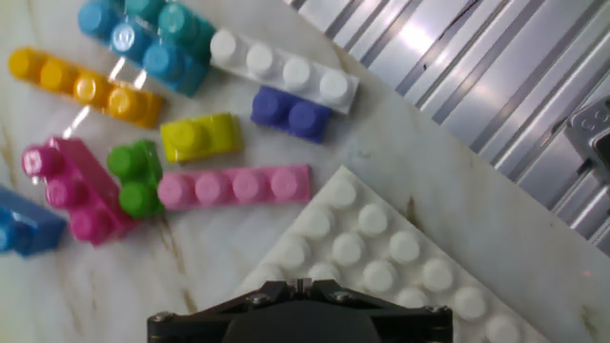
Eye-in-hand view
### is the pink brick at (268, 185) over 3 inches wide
no

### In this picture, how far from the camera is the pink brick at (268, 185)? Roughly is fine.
Depth: 14 inches.

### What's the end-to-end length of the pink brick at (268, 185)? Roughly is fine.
It measures roughly 5 inches.

